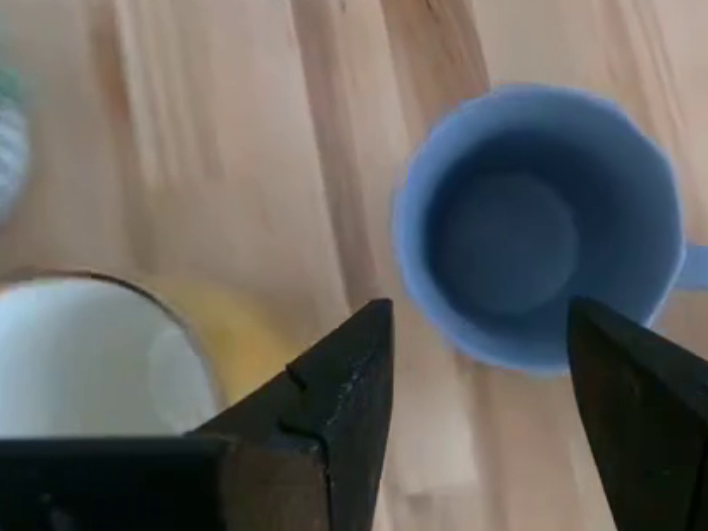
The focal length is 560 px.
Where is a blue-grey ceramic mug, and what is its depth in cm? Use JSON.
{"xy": [537, 201], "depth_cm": 26.0}
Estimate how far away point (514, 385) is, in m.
0.259
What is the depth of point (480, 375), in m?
0.260
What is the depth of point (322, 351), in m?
0.079
